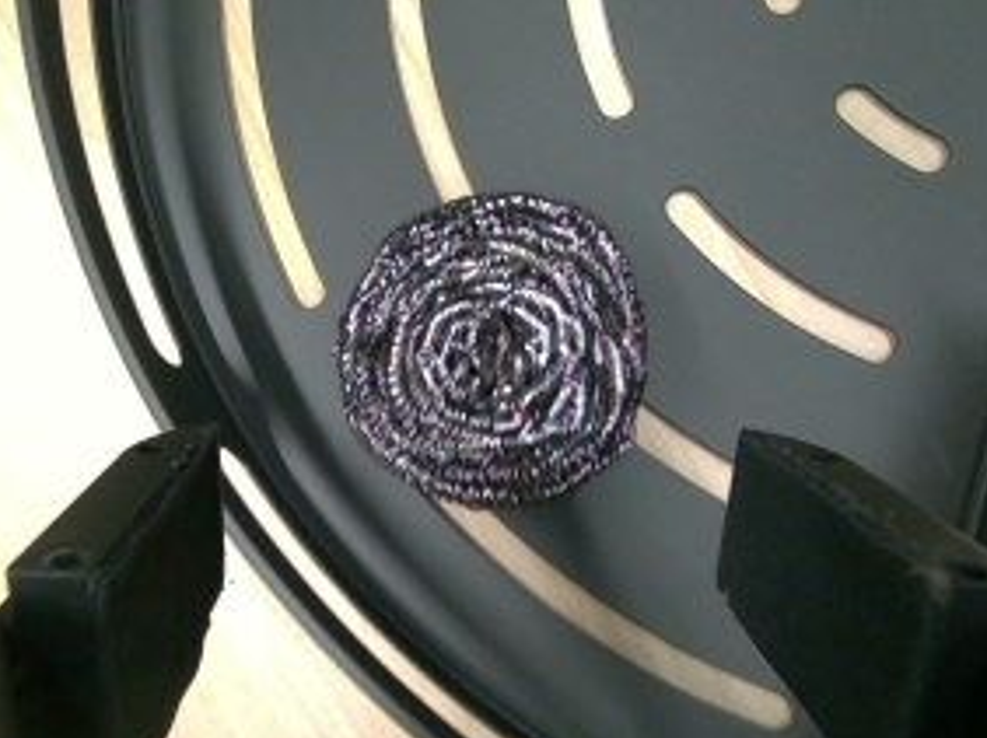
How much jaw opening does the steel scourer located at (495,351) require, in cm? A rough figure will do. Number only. 5
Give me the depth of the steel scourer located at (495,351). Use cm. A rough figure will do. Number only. 13
